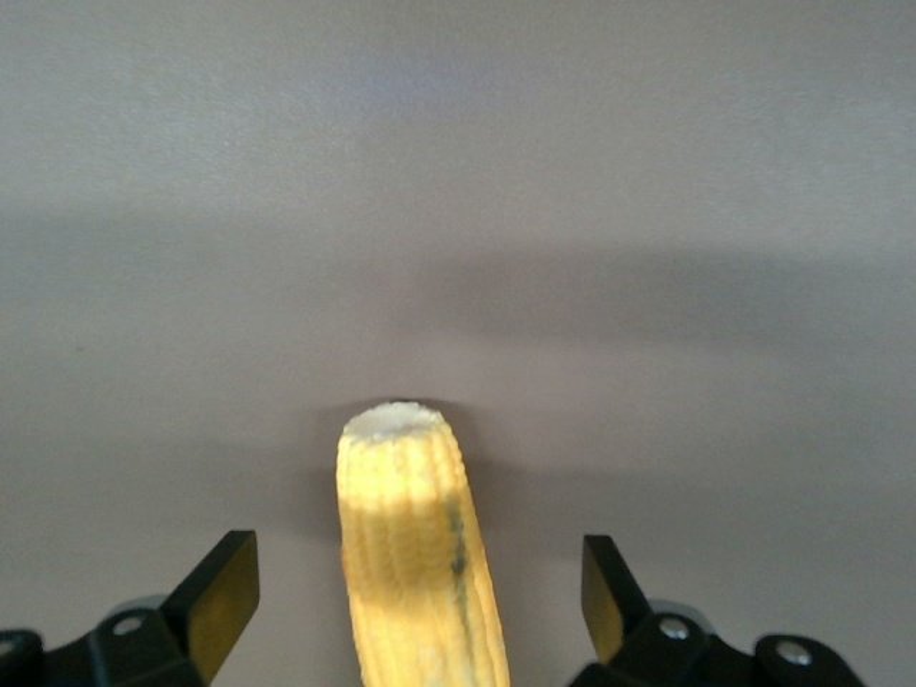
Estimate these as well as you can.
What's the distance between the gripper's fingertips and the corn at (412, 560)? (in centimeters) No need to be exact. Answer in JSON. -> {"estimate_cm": 1}
